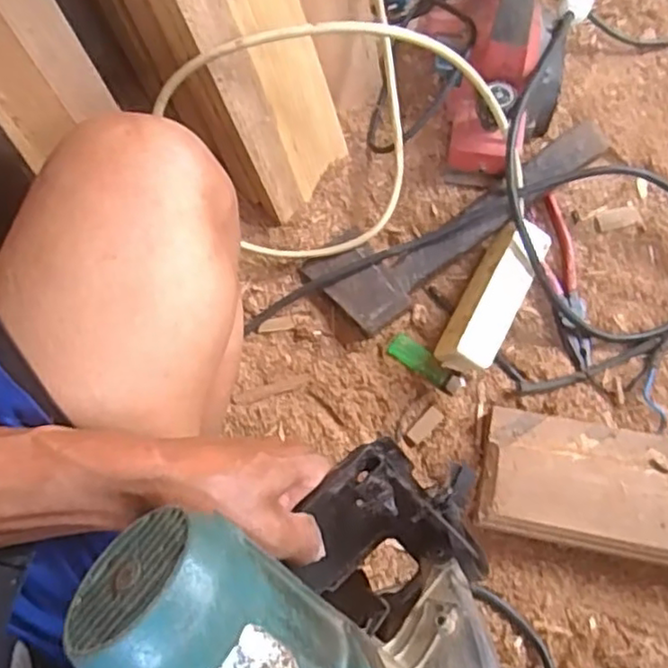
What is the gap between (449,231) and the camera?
2.299 feet

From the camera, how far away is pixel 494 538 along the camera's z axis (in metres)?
0.649

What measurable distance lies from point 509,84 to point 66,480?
0.580m

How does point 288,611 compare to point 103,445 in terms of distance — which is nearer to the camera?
point 288,611

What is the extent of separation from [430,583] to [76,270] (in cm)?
27.9

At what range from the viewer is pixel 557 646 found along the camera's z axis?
61.9 cm

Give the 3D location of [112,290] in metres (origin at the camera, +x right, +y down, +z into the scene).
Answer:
(-0.124, -0.024, 0.378)

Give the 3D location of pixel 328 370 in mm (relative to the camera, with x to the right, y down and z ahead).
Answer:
(-6, 38, 698)

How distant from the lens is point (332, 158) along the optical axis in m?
0.732

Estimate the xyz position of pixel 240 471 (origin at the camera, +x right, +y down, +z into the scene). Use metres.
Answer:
(-0.051, 0.074, 0.365)

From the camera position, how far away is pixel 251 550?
0.302 m

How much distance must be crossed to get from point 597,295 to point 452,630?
451 mm

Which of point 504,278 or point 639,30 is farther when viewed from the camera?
point 639,30

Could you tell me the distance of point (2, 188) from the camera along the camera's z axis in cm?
49.6

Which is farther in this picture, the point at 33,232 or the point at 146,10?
the point at 146,10

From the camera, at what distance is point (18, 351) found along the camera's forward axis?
15.12 inches

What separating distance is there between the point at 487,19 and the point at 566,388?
1.351ft

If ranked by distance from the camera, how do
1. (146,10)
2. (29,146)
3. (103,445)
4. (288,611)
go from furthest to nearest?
(146,10) → (29,146) → (103,445) → (288,611)

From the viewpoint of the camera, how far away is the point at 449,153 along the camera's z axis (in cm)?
73.6

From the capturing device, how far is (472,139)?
73.3 cm

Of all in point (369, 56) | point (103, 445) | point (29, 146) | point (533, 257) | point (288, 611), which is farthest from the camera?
point (369, 56)

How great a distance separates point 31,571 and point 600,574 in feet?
1.653

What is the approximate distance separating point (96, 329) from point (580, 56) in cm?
70.2
